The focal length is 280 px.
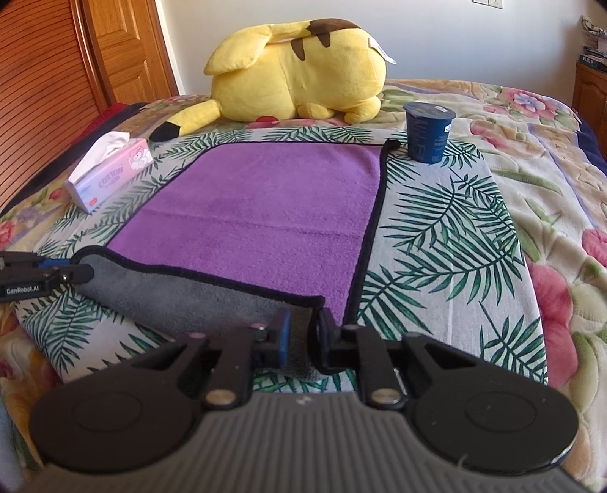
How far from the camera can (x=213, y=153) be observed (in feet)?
1.312

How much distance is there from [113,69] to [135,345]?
1.639m

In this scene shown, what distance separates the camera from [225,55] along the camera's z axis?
441mm

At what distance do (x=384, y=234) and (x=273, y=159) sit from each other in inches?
7.57

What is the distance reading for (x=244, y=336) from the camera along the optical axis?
0.282 ft

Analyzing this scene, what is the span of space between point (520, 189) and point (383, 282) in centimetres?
27.6

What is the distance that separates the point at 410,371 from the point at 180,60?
206.4 centimetres

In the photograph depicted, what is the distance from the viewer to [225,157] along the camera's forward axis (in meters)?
0.380

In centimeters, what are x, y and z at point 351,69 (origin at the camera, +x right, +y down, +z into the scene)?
(8.3, -32.4, 42.8)

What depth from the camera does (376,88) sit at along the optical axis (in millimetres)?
455

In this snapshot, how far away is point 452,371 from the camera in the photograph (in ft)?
0.199

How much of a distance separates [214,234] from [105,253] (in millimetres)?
118

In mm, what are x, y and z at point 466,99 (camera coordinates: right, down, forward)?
(400, -371, 541)

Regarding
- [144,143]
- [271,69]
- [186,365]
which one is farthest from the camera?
[271,69]

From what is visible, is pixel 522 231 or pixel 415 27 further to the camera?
pixel 415 27

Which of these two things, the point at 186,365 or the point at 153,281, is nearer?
the point at 186,365

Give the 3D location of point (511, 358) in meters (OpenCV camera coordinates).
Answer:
(0.138, 0.073, 0.140)

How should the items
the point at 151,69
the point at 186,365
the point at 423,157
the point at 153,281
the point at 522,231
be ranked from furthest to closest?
1. the point at 151,69
2. the point at 423,157
3. the point at 522,231
4. the point at 153,281
5. the point at 186,365

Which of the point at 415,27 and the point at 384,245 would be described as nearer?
the point at 384,245

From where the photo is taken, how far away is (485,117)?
1.523ft

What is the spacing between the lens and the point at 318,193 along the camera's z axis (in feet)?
0.932

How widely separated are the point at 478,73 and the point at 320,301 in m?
1.523

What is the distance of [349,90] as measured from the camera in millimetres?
457
